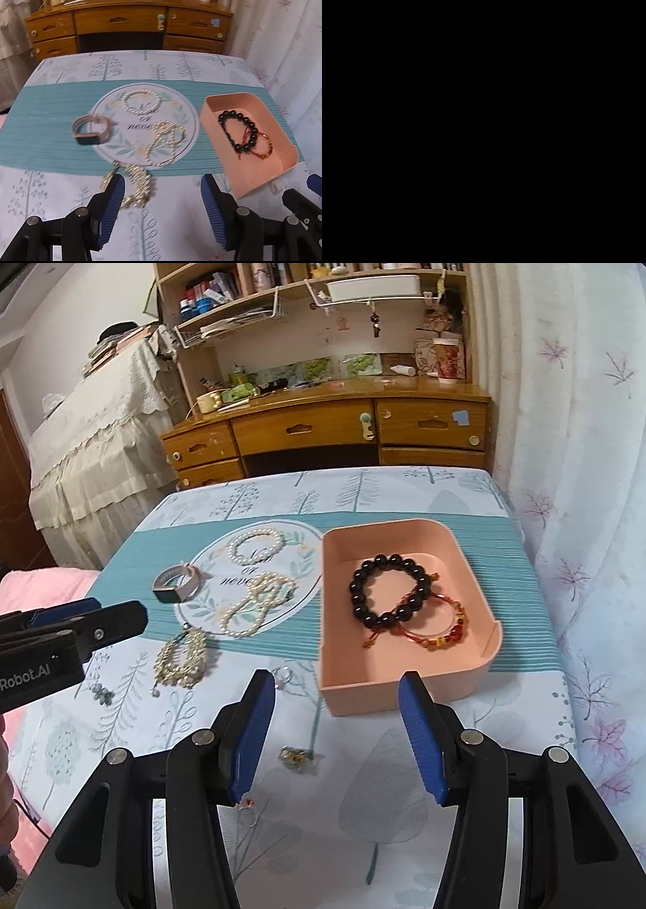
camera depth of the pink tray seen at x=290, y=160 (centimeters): 25.2
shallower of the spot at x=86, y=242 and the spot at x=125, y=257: spot at x=86, y=242
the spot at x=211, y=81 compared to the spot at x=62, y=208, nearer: spot at x=62, y=208
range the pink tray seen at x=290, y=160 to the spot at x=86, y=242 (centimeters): 32.6
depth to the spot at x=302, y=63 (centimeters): 37.8
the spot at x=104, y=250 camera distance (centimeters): 18.3
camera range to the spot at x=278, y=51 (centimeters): 48.9
